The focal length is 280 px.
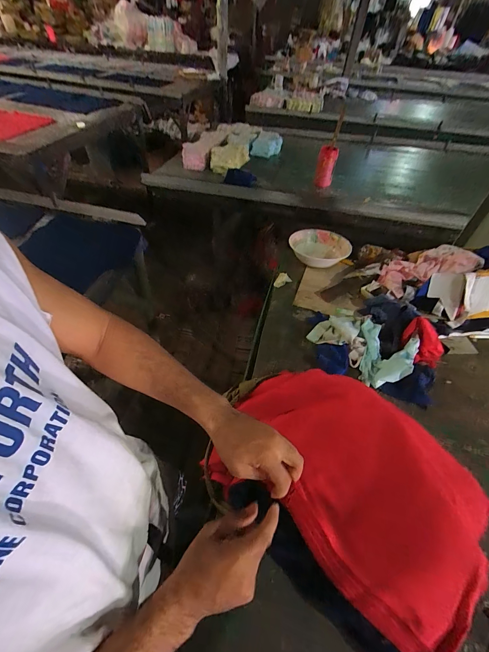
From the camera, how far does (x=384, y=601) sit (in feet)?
1.027

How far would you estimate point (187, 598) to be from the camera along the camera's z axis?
297 mm

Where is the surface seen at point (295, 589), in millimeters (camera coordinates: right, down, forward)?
(72, 379, 377)

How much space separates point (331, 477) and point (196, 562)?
225 mm

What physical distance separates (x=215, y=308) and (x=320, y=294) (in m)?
1.414

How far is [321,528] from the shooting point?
1.181ft

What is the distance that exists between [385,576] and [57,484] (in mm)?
394

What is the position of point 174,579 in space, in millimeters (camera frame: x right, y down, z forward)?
(-83, 298, 307)

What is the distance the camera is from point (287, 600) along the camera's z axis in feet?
1.215

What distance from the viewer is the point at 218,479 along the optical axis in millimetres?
465

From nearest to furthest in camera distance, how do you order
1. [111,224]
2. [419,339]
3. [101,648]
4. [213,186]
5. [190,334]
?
[101,648]
[419,339]
[111,224]
[213,186]
[190,334]

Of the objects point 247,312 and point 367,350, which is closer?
point 367,350

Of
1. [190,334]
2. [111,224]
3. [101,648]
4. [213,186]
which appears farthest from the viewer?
[190,334]

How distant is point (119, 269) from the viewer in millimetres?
1136

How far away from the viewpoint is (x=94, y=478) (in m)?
0.297

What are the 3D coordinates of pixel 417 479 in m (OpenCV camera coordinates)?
(0.262, 0.235, 0.417)

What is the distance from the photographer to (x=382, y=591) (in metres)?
0.318

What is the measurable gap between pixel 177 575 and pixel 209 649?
5.46 inches

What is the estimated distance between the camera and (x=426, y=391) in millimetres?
622

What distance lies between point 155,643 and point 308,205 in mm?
1588

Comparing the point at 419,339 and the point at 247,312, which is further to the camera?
the point at 247,312

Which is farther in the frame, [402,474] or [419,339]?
[419,339]

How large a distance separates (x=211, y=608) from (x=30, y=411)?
302mm
